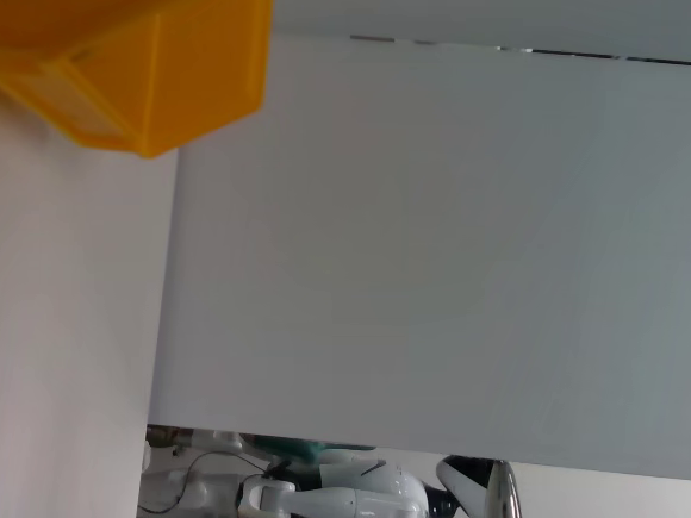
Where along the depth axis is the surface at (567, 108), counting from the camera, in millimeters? 716
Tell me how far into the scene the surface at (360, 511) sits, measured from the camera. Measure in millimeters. 1696
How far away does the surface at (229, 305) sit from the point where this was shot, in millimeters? 699
